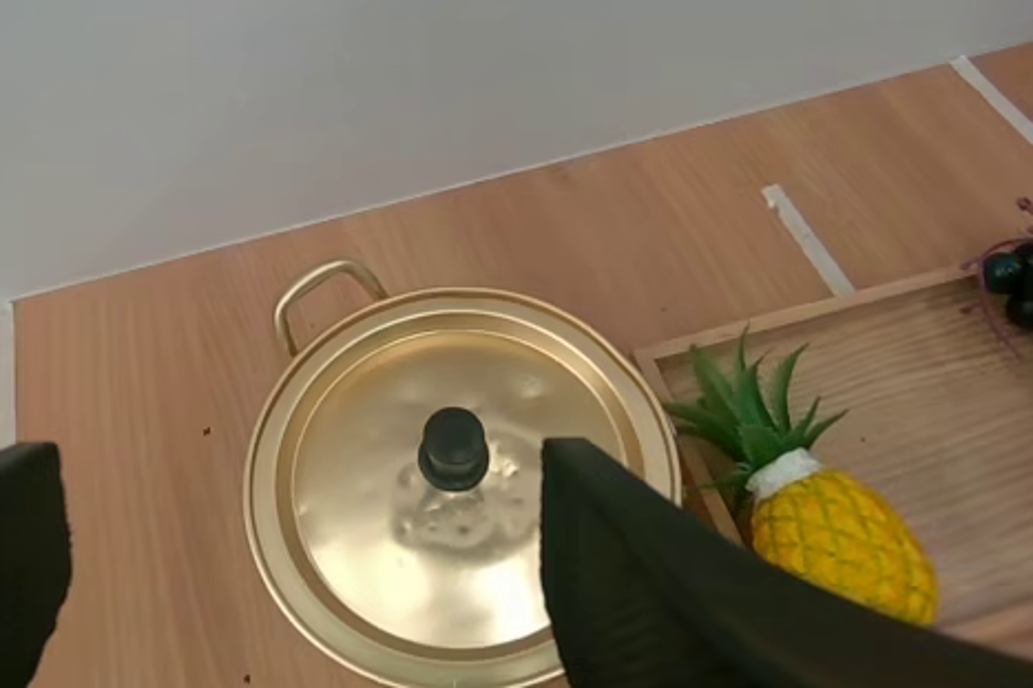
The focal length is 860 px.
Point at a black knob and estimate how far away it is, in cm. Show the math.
Location: (454, 456)
Endpoints: (419, 450), (487, 450)
Size in the image = 487 − 419 = 68 px
Actual size ≈ 2.6 cm
Depth = focal length × actual size ÷ size in the image = 860 × 2.6 ÷ 68 = 32.9 cm
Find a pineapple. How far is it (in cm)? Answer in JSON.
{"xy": [823, 523], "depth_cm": 32.3}
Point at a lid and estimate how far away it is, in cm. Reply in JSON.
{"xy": [394, 445], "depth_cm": 34.6}
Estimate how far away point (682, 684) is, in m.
0.074
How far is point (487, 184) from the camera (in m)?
0.523
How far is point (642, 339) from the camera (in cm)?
45.1
